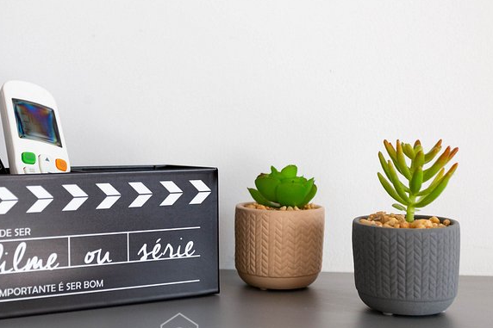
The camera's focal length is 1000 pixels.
How much jaw opening does the gray knitted ceramic pot @ (406,268) require in inches? Number only.
Answer: 4
Give me the width of the tan knitted ceramic pot @ (278,246), please. Measure in inches. Number only.
Answer: 3
How wide does the hand have to open to take the white air conditioner remote in inches? Number only.
Answer: 2
What depth would a depth sensor at the camera report for the gray knitted ceramic pot @ (406,268) in inches? Number only.
Answer: 34
Can you tell how far the black box organizer is from the camera in inches? Number only.
Answer: 35
